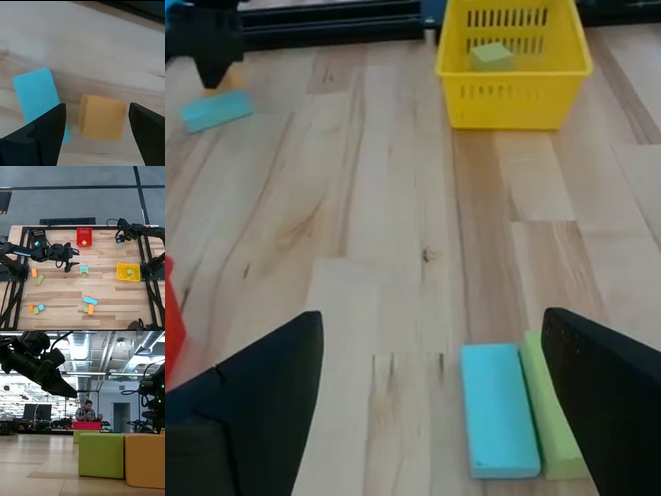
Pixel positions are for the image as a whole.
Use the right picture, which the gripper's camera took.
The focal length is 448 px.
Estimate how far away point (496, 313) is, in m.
0.258
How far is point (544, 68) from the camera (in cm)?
42.2
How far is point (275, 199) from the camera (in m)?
0.341
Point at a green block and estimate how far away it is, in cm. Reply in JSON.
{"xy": [491, 56], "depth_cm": 39.0}
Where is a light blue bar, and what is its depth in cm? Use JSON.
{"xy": [499, 411], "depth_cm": 20.4}
